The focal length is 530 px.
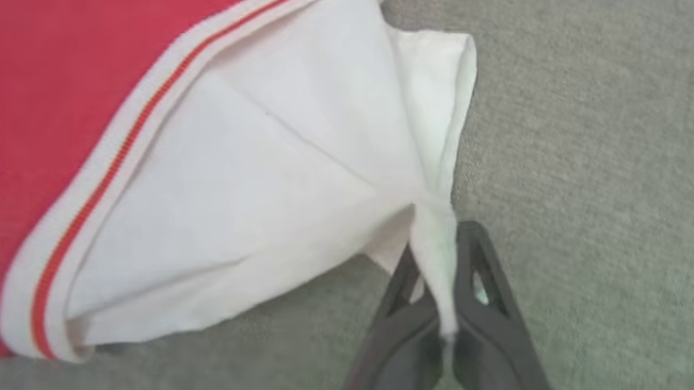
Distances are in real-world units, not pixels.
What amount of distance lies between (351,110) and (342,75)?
0.012 meters

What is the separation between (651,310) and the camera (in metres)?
0.141

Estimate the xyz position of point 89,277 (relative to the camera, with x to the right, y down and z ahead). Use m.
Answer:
(-0.063, 0.020, 0.147)

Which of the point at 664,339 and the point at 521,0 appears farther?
the point at 521,0

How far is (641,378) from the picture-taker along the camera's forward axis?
5.34 inches

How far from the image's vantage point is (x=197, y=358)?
0.497ft

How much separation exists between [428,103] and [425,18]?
0.045 metres

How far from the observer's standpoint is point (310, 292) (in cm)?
15.4

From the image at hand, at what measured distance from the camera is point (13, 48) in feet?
0.600

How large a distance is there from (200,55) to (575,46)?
0.417ft

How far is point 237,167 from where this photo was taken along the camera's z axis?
15.2cm

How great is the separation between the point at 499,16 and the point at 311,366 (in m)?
0.134

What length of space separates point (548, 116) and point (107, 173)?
0.133 meters

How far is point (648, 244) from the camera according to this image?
0.486ft

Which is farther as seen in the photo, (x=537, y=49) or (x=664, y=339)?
(x=537, y=49)

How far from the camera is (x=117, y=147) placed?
15.9cm

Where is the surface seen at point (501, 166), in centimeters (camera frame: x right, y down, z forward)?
(4.9, -0.9, 16.2)

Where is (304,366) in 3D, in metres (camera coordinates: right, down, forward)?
(-0.010, 0.045, 0.148)

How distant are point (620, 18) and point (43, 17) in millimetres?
203

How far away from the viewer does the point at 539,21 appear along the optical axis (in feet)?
0.603
